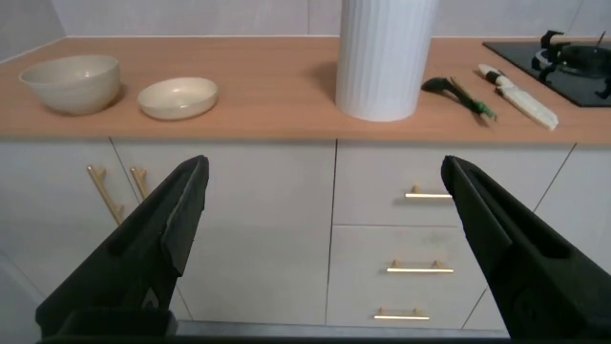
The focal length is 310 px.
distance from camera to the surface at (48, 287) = 84 centimetres
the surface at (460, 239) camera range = 64 centimetres
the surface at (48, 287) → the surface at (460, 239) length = 105 centimetres
